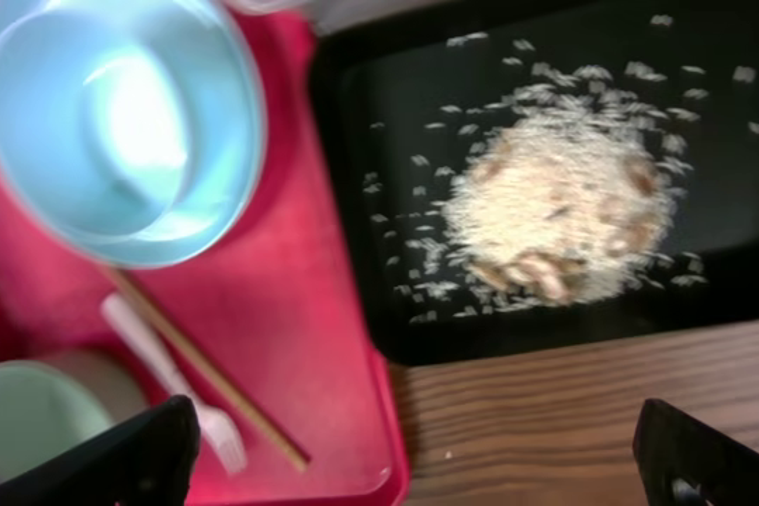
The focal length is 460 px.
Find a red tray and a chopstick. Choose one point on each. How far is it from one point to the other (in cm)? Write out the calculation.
Red tray: pixel (259, 297), depth ≈ 31.2 cm
Chopstick: pixel (131, 290), depth ≈ 31.8 cm
Gap across the image ≈ 9.3 cm
Depth gap = 31.8 − 31.2 = 0.6 cm
Distance = √(gap across the image² + depth gap²) = √(9.3² + 0.6²) = 9.3 cm
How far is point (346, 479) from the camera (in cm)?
34.5
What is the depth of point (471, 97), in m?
0.259
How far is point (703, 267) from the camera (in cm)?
26.9
